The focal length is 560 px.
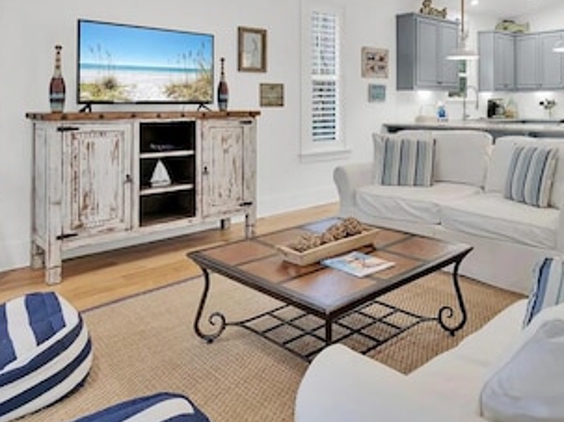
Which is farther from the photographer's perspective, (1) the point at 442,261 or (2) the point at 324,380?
(1) the point at 442,261

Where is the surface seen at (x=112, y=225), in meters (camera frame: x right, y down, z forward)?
(-1.17, 0.09, 4.27)

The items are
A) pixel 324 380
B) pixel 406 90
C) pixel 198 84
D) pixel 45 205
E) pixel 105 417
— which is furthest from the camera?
pixel 406 90

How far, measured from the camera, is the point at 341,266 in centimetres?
253

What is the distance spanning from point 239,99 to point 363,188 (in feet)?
6.07

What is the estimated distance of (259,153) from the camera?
570cm

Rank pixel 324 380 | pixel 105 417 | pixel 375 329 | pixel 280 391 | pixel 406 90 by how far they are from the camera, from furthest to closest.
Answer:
pixel 406 90
pixel 375 329
pixel 280 391
pixel 105 417
pixel 324 380

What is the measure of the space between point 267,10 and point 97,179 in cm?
252

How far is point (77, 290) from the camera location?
387 centimetres

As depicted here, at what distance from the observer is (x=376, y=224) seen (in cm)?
405

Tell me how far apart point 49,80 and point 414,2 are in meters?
4.67

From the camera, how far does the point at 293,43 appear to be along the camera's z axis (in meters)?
5.80

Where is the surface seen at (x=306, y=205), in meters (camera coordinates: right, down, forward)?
(0.30, -0.07, 6.18)

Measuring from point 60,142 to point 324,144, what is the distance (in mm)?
3034

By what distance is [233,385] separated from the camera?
2.47m

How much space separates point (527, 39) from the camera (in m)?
7.76

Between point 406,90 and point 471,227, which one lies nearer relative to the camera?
point 471,227

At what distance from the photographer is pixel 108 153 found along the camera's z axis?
4.20 metres

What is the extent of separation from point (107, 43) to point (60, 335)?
2742 mm

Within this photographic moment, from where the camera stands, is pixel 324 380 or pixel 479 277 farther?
pixel 479 277

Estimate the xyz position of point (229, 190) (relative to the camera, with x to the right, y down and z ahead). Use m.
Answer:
(-0.41, -0.19, 4.86)

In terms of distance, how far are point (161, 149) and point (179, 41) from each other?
39.9 inches

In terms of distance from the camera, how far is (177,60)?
4896 mm
